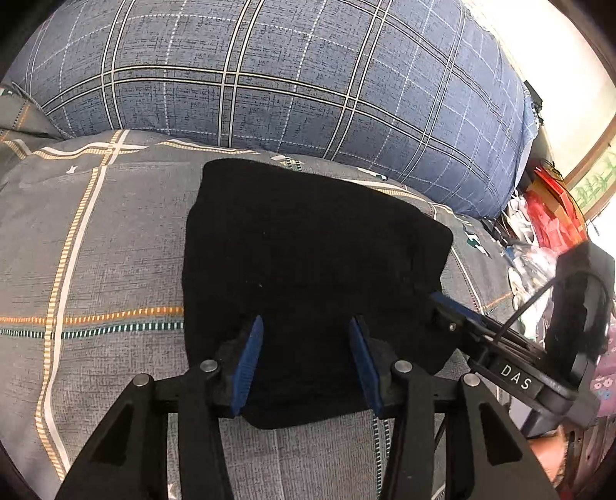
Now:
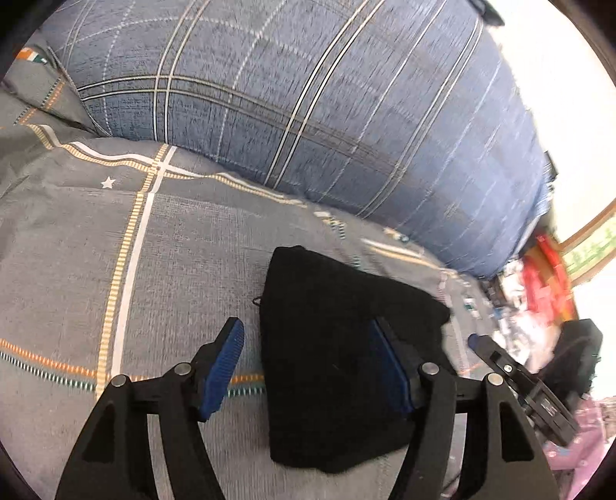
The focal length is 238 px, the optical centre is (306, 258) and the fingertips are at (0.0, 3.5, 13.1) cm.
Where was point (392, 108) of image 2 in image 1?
[324, 42]
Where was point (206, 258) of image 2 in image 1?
[149, 205]
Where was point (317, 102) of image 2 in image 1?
[245, 53]
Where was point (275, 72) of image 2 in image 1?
[200, 39]
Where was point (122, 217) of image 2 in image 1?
[80, 191]
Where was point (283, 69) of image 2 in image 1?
[206, 35]
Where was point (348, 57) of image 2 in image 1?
[266, 8]
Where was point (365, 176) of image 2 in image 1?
[316, 112]
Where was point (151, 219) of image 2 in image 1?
[104, 185]
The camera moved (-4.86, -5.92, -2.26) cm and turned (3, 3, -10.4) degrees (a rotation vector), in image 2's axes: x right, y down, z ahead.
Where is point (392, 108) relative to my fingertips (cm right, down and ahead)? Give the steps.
Match in image 1: (324, 42)
Lens distortion: noticeable, but triangulation still works here
Corrected for the turn = (324, 42) rotated by (-3, -3, 10.4) degrees = (347, 70)
Shift in x = 347 − 392 = -45 px
Pixels from centre = 347 − 306 = 41 px
Depth = (focal length × move right − pixels from centre × move ahead) / shift = (238 × (-4.86) − 41 × (-2.26)) / (-45) = (-1156.68 − (-92.66)) / (-45) = -1064.02 / (-45) = 23.6 cm
Right of the camera ≈ 10.6 cm
Down from the camera ≈ -18.5 cm
Offset = (right, down, depth) − fingertips = (10.6, -18.5, 23.6) − (0.0, 3.5, 13.1) = (10.6, -22.0, 10.5) cm
Would the fingertips close on that exact spot? no
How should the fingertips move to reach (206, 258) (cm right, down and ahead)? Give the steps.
Match in image 1: (149, 205)
Lens distortion: too large to triangulate
Depth ≈ 17.9 cm
Right of the camera ≈ -8.0 cm
Down from the camera ≈ 0.0 cm
Offset = (right, down, depth) − fingertips = (-8.0, 0.0, 17.9) − (0.0, 3.5, 13.1) = (-8.0, -3.5, 4.8) cm
Would the fingertips close on that exact spot? no
